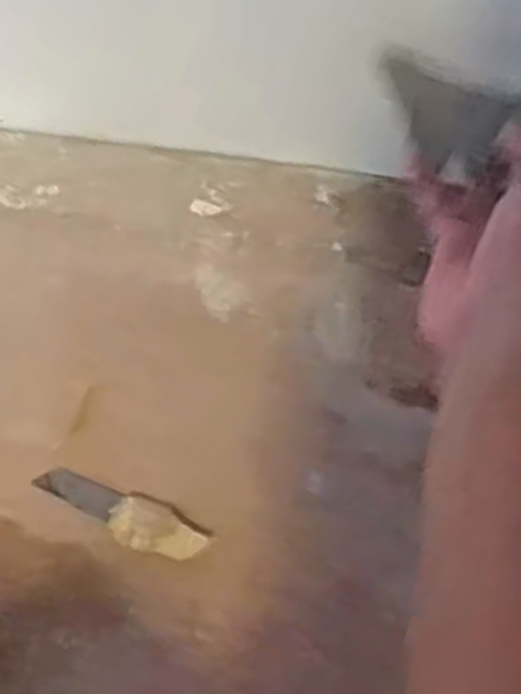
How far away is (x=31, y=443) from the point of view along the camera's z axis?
22.04 inches

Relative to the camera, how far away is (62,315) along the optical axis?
1.950 ft

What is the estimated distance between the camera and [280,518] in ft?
1.857

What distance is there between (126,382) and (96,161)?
6.40 inches

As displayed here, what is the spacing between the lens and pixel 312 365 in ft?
2.003

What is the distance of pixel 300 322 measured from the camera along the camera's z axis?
62.2 cm

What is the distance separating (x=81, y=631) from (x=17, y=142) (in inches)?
12.91

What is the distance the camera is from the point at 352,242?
0.647 metres

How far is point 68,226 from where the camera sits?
0.621 m

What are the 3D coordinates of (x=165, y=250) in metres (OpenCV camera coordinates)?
(-0.063, -0.063, 0.628)

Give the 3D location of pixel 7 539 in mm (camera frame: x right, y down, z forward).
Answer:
(-144, 110, 534)

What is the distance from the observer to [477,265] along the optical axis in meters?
0.443

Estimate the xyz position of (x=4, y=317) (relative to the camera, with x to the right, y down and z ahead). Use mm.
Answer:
(-160, -18, 586)

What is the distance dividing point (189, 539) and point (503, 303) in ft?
0.734

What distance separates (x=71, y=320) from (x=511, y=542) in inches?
11.94

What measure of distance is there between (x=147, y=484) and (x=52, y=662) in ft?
0.370

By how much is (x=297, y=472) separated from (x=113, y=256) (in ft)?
0.593

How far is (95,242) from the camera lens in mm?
620
